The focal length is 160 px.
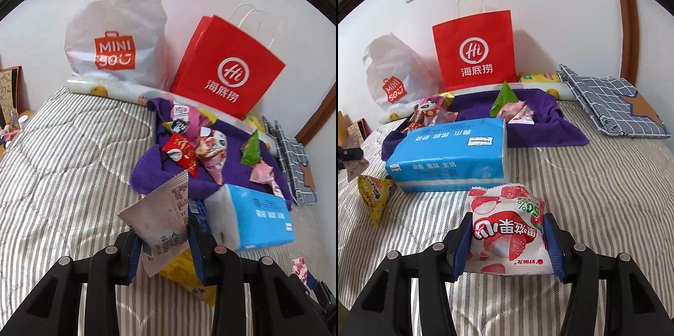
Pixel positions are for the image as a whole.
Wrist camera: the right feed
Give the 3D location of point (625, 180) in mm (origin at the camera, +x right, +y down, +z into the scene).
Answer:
(173, 17, 182)

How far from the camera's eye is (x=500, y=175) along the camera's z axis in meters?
0.169

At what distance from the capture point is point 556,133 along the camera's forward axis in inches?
9.20

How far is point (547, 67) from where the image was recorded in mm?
486

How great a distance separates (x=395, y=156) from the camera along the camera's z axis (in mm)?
169

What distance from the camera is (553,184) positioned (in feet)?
0.628

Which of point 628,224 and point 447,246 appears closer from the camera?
point 447,246

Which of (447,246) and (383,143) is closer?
(447,246)

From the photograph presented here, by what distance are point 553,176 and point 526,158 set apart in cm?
5.0

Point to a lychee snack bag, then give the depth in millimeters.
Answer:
(508,230), 95 millimeters

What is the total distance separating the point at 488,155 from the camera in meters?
0.154

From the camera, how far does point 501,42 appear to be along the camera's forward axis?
0.334 meters

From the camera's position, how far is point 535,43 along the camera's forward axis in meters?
0.428

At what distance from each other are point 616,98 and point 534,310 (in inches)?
19.61

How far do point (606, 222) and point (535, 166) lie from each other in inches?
4.67

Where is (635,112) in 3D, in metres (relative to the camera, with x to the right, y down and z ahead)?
(0.340, -0.153, 0.297)

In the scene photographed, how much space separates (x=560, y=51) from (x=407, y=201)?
0.626 meters

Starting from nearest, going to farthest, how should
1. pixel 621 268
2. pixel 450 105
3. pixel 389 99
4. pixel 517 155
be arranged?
pixel 621 268, pixel 517 155, pixel 450 105, pixel 389 99
